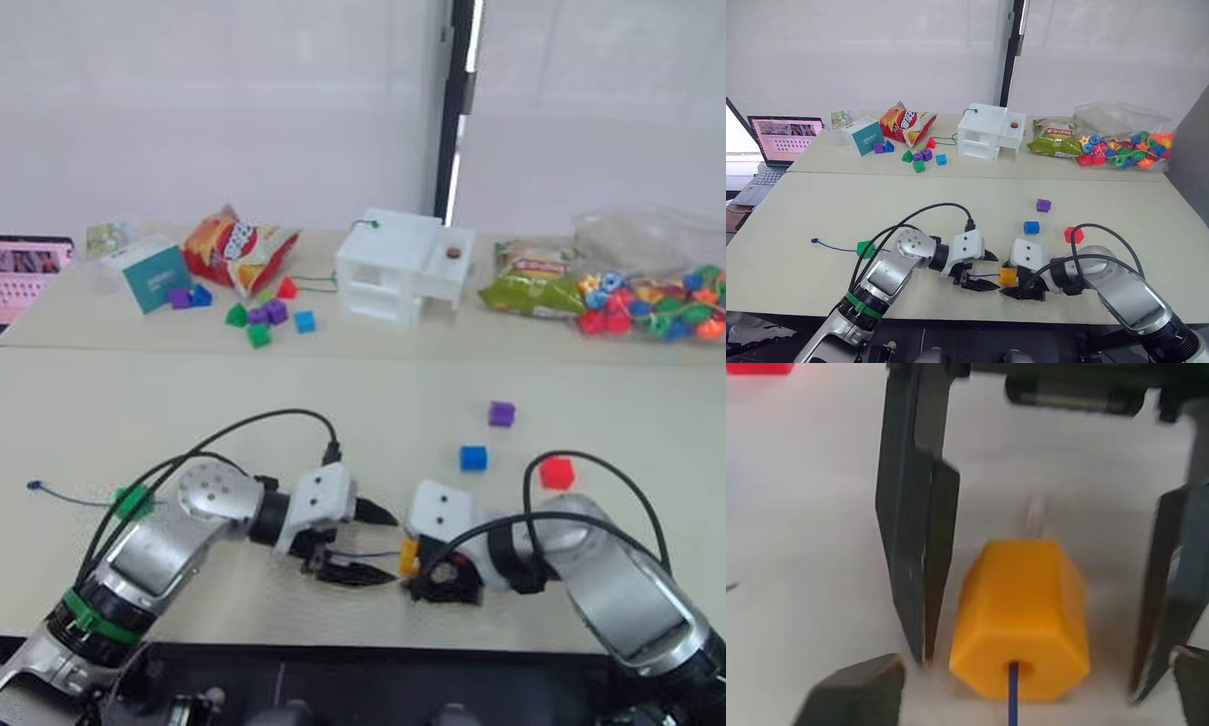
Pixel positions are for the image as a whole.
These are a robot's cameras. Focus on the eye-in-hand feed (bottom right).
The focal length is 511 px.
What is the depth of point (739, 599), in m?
0.150
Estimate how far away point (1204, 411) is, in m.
0.118
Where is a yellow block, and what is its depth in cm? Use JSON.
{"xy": [1020, 637], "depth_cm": 10.7}
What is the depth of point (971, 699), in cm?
12.8
